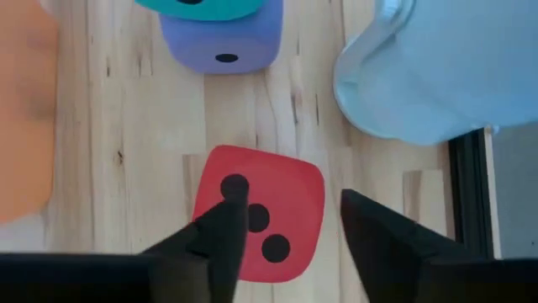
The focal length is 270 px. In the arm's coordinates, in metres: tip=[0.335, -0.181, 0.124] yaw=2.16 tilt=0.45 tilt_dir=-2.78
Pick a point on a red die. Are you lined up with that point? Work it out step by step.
Red die: pixel (273, 202)
Going straight down, the gripper lands at: (277, 191)
Gap right in the image ≈ -0.002 m
Gap up in the image ≈ -0.007 m
Image right, in the arm's axes = (cos(yaw), sin(yaw)) = (cos(2.16), sin(2.16)) = (-0.556, 0.831)
Image up, in the arm's axes = (-sin(yaw), cos(yaw)) = (-0.831, -0.556)
Move = gap right × image right + gap up × image up = -0.002 × (-0.556, 0.831) + (-0.007) × (-0.831, -0.556) = (0.007, 0.002) m
New position = tip + move = (0.335, -0.181) + (0.007, 0.002) = (0.342, -0.179) m
Distance to move = √(0.007² + 0.002²) = 0.007 m
Lined up (within 0.02 m)? 0.007 < 0.02, so yes
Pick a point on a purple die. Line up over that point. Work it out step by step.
Purple die: pixel (224, 38)
Going straight down, the gripper lands at: (277, 191)
Gap right in the image ≈ -0.033 m
Gap up in the image ≈ 0.097 m
Image right, in the arm's axes = (cos(yaw), sin(yaw)) = (cos(2.16), sin(2.16)) = (-0.556, 0.831)
Image up, in the arm's axes = (-sin(yaw), cos(yaw)) = (-0.831, -0.556)
Move = gap right × image right + gap up × image up = -0.033 × (-0.556, 0.831) + 0.097 × (-0.831, -0.556) = (-0.062, -0.081) m
New position = tip + move = (0.335, -0.181) + (-0.062, -0.081) = (0.273, -0.262) m
Distance to move = √((-0.062)² + (-0.081)²) = 0.102 m
Lined up already (within 0.02 m)? 0.102 ≥ 0.02, so no
